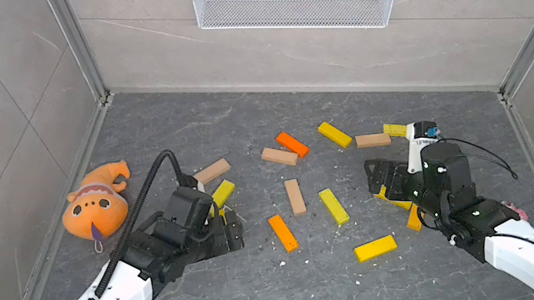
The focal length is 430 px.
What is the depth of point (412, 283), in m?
0.88
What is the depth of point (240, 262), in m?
0.91
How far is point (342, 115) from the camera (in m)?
1.18
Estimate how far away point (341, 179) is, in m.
1.04
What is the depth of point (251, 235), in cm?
95.2
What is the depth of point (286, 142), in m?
1.11
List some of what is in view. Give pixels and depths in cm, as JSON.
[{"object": "orange block", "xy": [286, 237], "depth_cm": 93.7}]
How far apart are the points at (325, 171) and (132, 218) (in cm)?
57.4
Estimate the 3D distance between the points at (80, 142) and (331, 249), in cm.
75.1
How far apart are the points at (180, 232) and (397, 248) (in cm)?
51.4
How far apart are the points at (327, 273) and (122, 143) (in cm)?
62.1
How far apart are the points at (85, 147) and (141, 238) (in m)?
0.69
